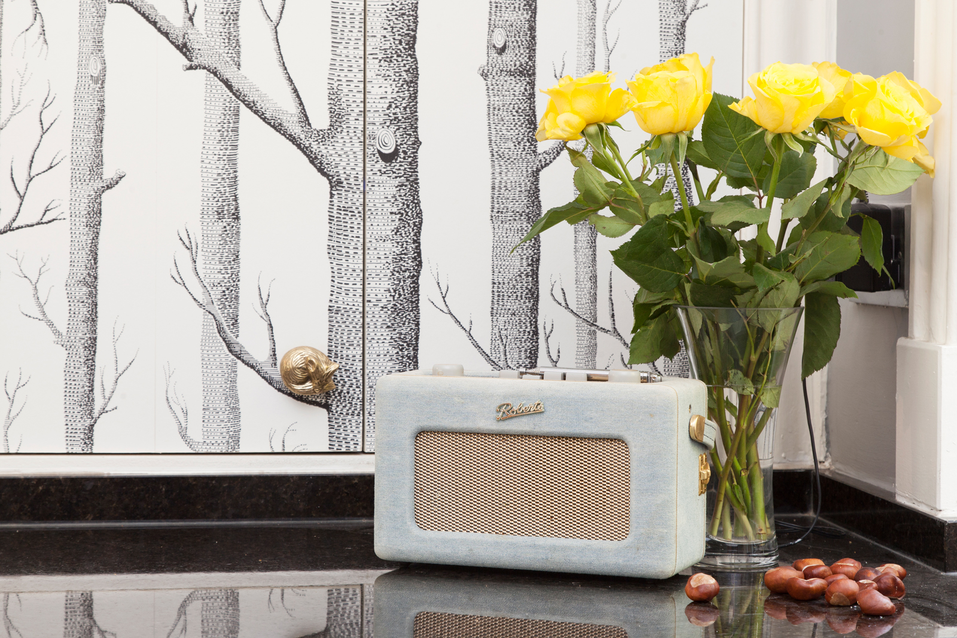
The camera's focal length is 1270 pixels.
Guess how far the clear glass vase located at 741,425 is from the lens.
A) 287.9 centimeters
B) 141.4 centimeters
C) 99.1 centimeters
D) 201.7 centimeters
C)
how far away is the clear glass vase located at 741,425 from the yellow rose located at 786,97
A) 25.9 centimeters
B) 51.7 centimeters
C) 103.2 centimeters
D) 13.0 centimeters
A)
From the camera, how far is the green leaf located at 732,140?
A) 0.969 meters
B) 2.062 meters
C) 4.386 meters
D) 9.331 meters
A)
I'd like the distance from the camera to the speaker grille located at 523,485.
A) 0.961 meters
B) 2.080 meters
A)
